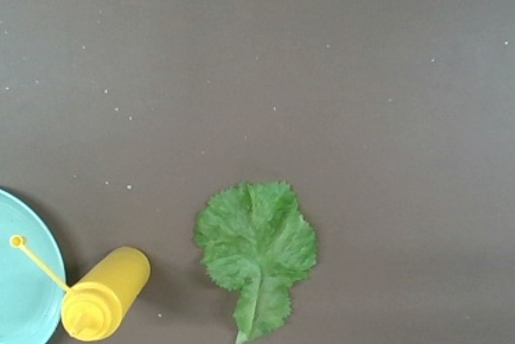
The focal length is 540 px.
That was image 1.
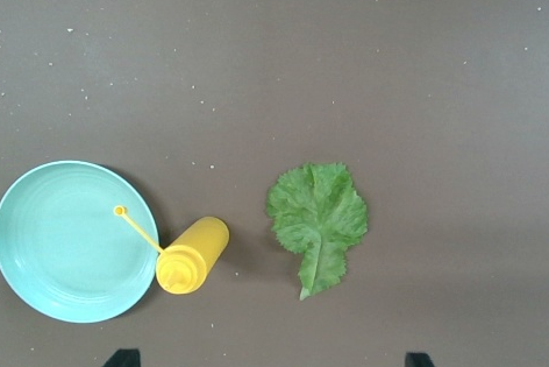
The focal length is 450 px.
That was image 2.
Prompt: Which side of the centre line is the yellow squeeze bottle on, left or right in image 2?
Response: Left

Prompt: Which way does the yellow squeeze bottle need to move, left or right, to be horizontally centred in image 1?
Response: Right

